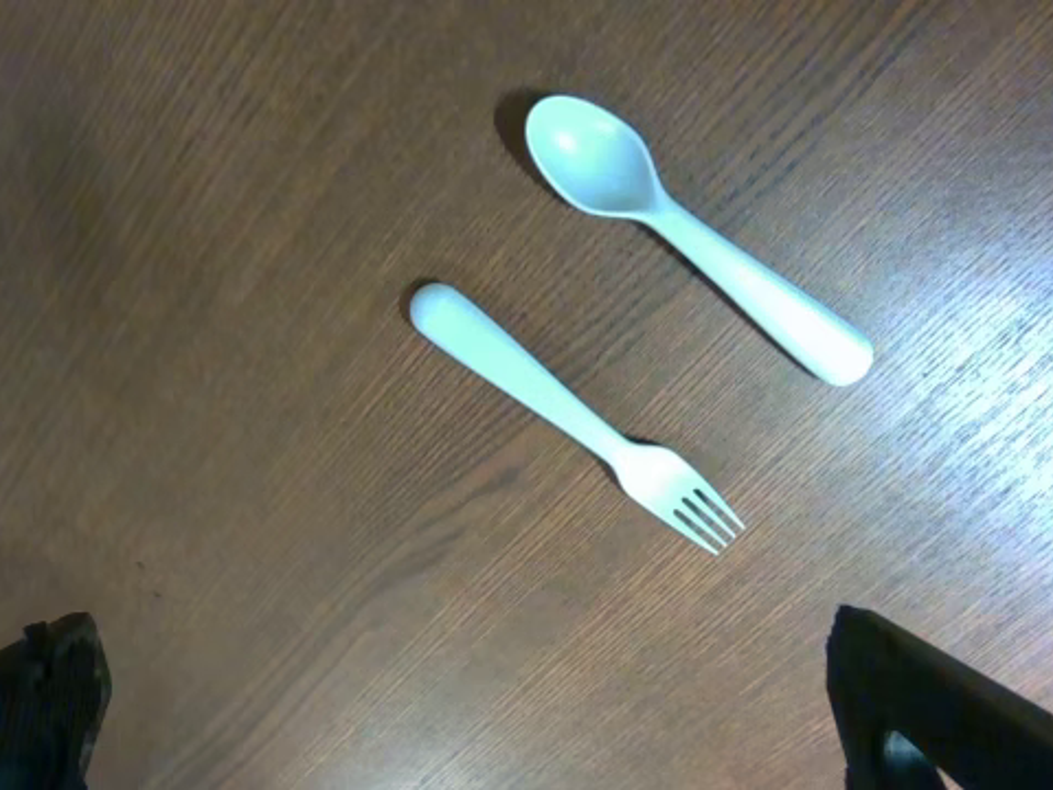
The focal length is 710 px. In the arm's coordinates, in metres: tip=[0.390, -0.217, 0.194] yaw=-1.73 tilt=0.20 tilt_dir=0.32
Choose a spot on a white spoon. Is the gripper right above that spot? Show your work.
White spoon: at (589, 150)
Spot straight below the gripper: (497, 360)
Error right in the picture ≈ 0.031 m
Error up in the picture ≈ 0.079 m
Picture right, in the arm's axes = (cos(yaw), sin(yaw)) = (cos(-1.73), sin(-1.73)) = (-0.159, -0.987)
Picture up, in the arm's axes = (-sin(yaw), cos(yaw)) = (0.987, -0.159)
Move = error right * picture right + error up * picture up = 0.031 * (-0.159, -0.987) + 0.079 * (0.987, -0.159) = (0.073, -0.043) m
Target = tip + move = (0.390, -0.217) + (0.073, -0.043) = (0.463, -0.260) m
Distance to move = sqrt(0.073^2 + (-0.043)^2) = 0.085 m
Lined up (within 0.02 m)? 0.085 >= 0.02, so no
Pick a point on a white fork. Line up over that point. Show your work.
White fork: at (657, 475)
Spot straight below the gripper: (497, 360)
Error right in the picture ≈ 0.066 m
Error up in the picture ≈ -0.047 m
Picture right, in the arm's axes = (cos(yaw), sin(yaw)) = (cos(-1.73), sin(-1.73)) = (-0.159, -0.987)
Picture up, in the arm's axes = (-sin(yaw), cos(yaw)) = (0.987, -0.159)
Move = error right * picture right + error up * picture up = 0.066 * (-0.159, -0.987) + (-0.047) * (0.987, -0.159) = (-0.057, -0.058) m
Target = tip + move = (0.390, -0.217) + (-0.057, -0.058) = (0.333, -0.275) m
Distance to move = sqrt((-0.057)^2 + (-0.058)^2) = 0.081 m
Lined up to begin with (within 0.02 m)? 0.081 >= 0.02, so no
